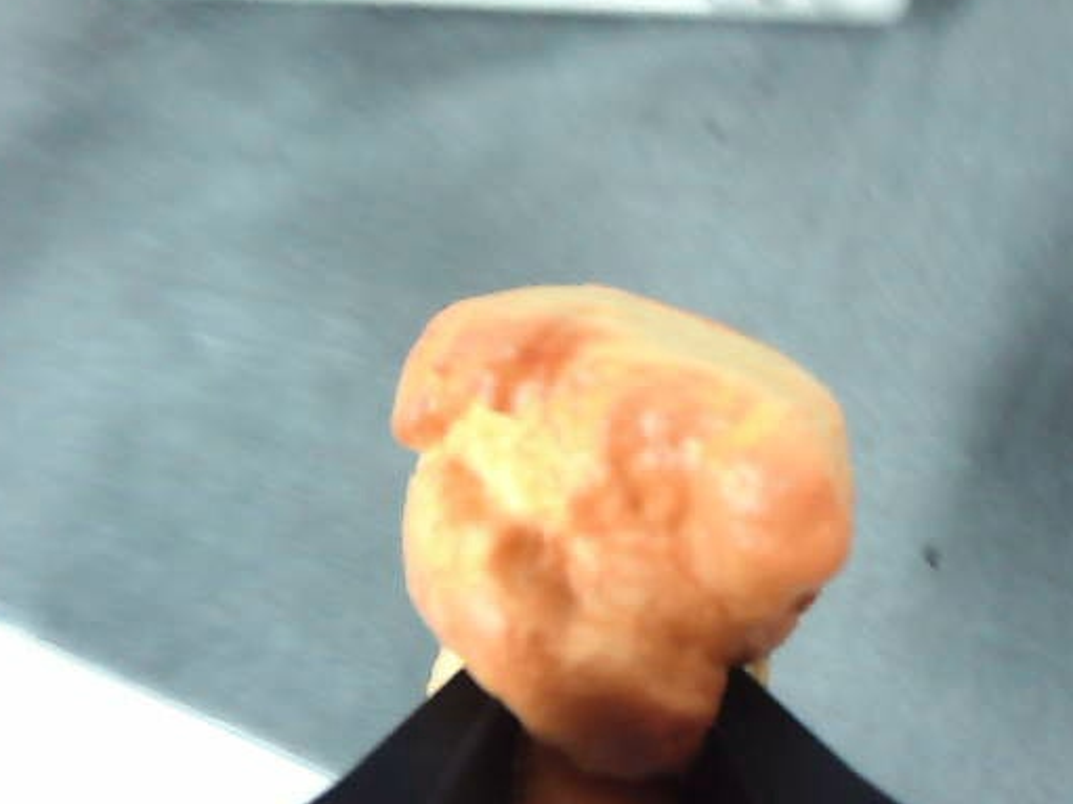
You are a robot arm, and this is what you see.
Prompt: How much distance separates the camera from the golden-orange bread at x=630, y=500?
Response: The camera is separated from the golden-orange bread at x=630, y=500 by 3.5 inches.

Prompt: Determine whether the golden-orange bread at x=630, y=500 is narrower than 1 inch. (yes/no)
Response: No

